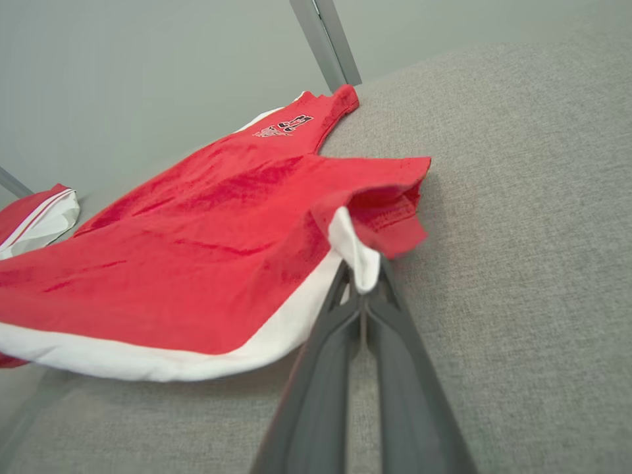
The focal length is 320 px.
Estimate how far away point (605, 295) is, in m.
0.121
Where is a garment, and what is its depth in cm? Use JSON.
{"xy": [175, 295], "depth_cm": 18.3}
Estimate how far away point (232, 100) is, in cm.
67.4
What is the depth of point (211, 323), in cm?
16.2
